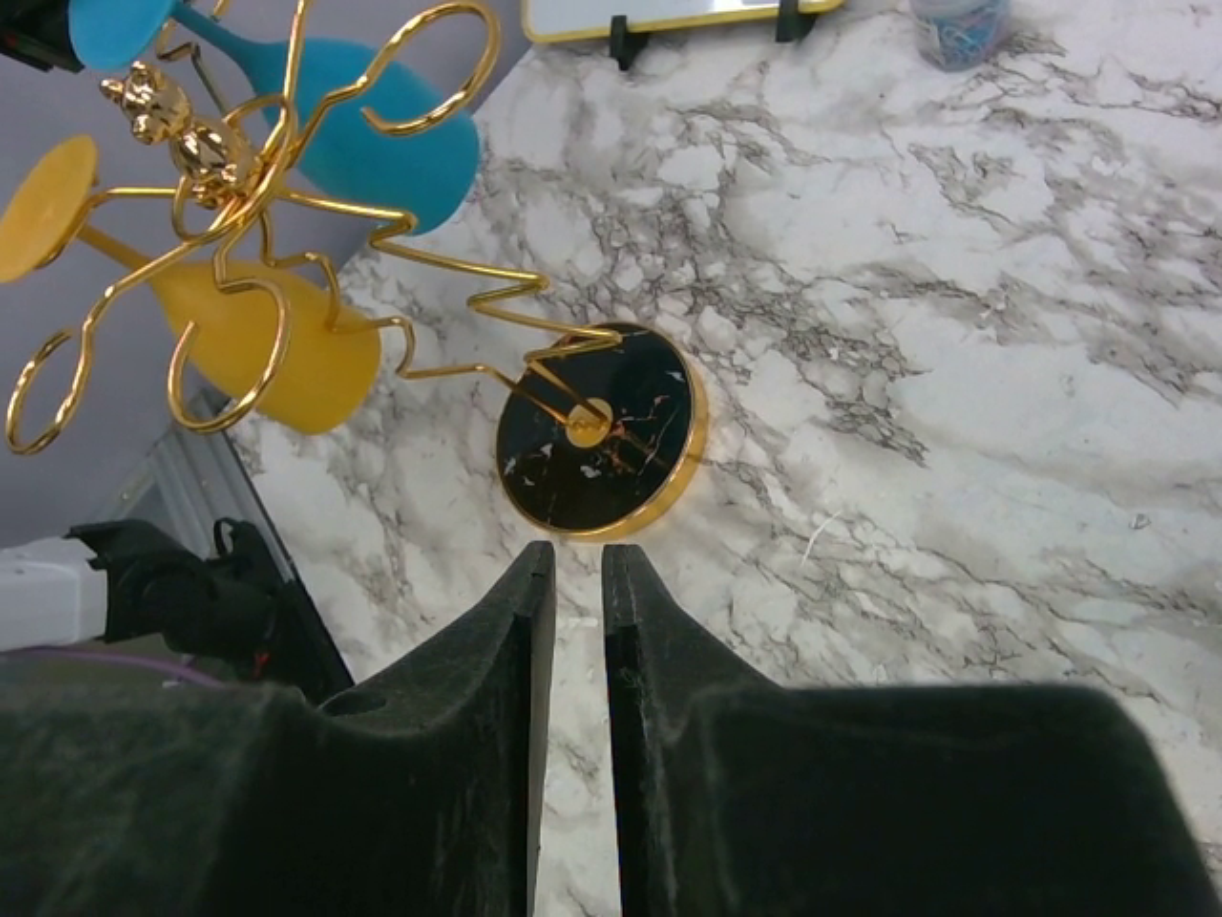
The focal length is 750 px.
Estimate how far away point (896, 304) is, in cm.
45.3
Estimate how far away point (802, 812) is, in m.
0.031
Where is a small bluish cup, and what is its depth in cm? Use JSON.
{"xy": [961, 33], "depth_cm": 46.2}
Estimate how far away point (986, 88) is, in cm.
47.3
